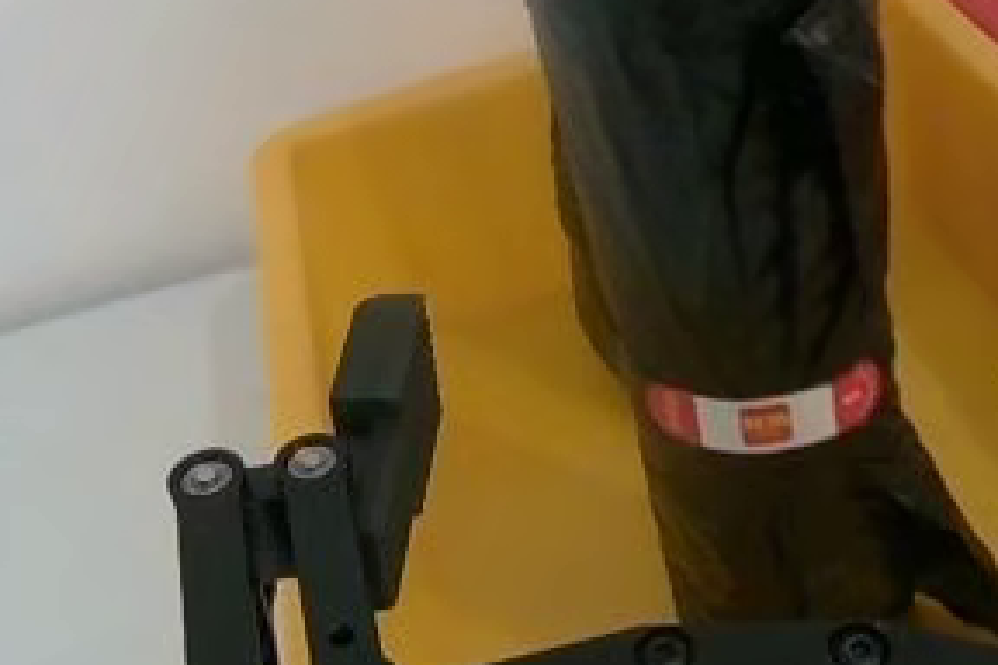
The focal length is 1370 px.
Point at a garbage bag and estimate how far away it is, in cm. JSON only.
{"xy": [705, 1], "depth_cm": 16.9}
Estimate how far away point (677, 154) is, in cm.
18.3
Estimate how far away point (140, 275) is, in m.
0.429
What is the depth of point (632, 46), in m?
0.175
